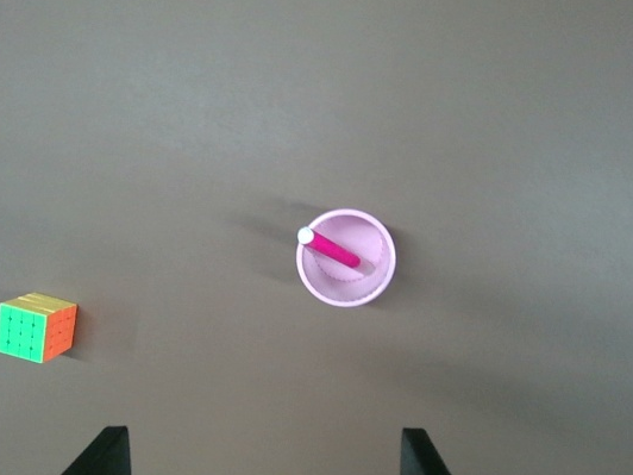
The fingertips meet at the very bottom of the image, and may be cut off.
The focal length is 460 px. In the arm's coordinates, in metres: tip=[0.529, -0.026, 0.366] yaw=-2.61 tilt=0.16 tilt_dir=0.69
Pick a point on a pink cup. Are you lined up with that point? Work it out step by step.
Pink cup: pixel (337, 283)
Where the gripper would land: (335, 299)
Offset right in the picture ≈ 0.004 m
Offset up in the picture ≈ 0.022 m
Picture right, in the arm's axes = (cos(yaw), sin(yaw)) = (cos(-2.61), sin(-2.61)) = (-0.862, -0.507)
Picture up, in the arm's axes = (-sin(yaw), cos(yaw)) = (0.507, -0.862)
Move = offset right * picture right + offset up * picture up = 0.004 * (-0.862, -0.507) + 0.022 * (0.507, -0.862) = (0.008, -0.021) m
New position = tip + move = (0.529, -0.026) + (0.008, -0.021) = (0.537, -0.047) m
Length of the move = sqrt(0.008^2 + (-0.021)^2) = 0.022 m
Lined up (within 0.02 m)? 0.022 >= 0.02, so no
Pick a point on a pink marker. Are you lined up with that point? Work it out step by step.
Pink marker: pixel (308, 236)
Where the gripper would land: (335, 299)
Offset right in the picture ≈ -0.014 m
Offset up in the picture ≈ 0.074 m
Picture right, in the arm's axes = (cos(yaw), sin(yaw)) = (cos(-2.61), sin(-2.61)) = (-0.862, -0.507)
Picture up, in the arm's axes = (-sin(yaw), cos(yaw)) = (0.507, -0.862)
Move = offset right * picture right + offset up * picture up = -0.014 * (-0.862, -0.507) + 0.074 * (0.507, -0.862) = (0.050, -0.057) m
New position = tip + move = (0.529, -0.026) + (0.050, -0.057) = (0.579, -0.083) m
Length of the move = sqrt(0.050^2 + (-0.057)^2) = 0.076 m
Lined up (within 0.02 m)? 0.076 >= 0.02, so no
